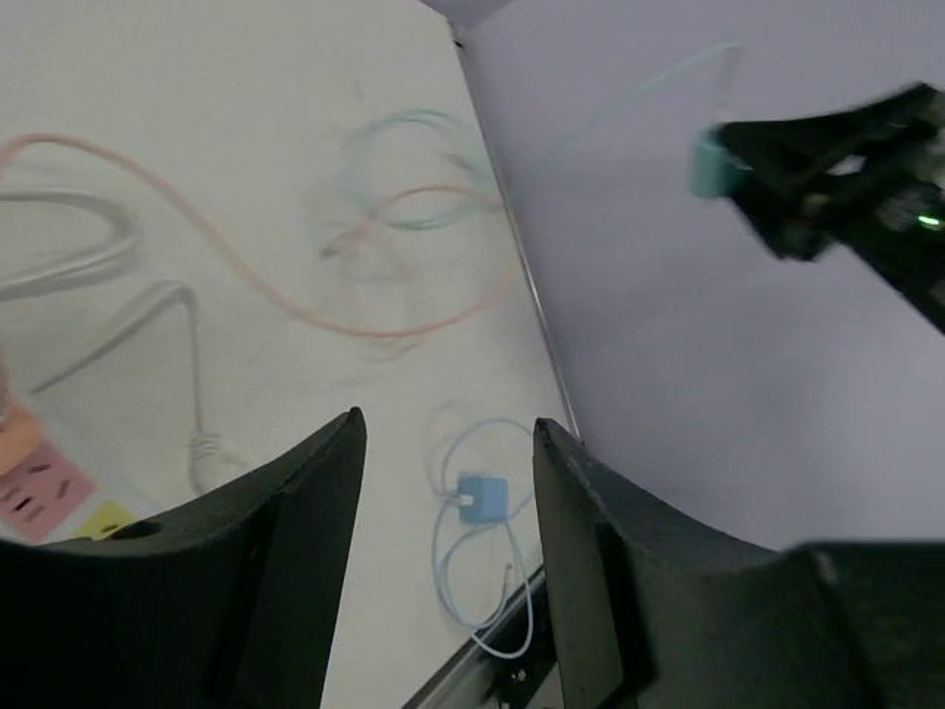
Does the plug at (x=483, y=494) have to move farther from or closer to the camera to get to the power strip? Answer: closer
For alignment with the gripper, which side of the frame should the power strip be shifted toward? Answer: right
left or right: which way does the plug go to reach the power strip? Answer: left
